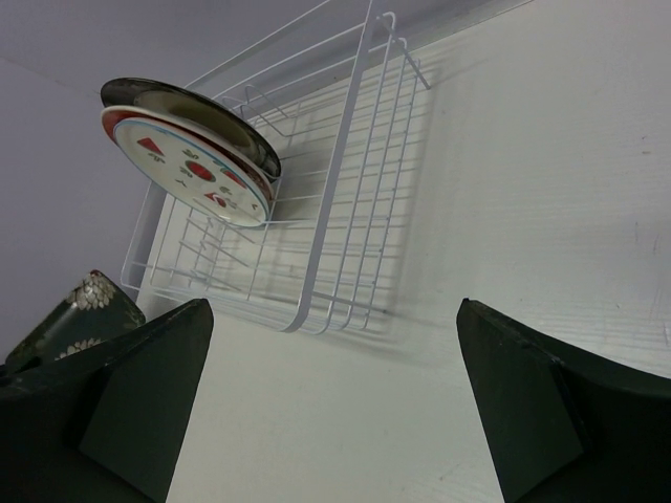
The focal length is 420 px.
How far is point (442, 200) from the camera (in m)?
0.37
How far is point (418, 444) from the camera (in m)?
0.32
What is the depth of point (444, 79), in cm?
41.0
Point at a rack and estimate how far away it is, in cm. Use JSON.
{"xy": [312, 271], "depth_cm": 29.7}
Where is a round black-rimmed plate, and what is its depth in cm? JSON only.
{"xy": [152, 94], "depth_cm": 41.5}
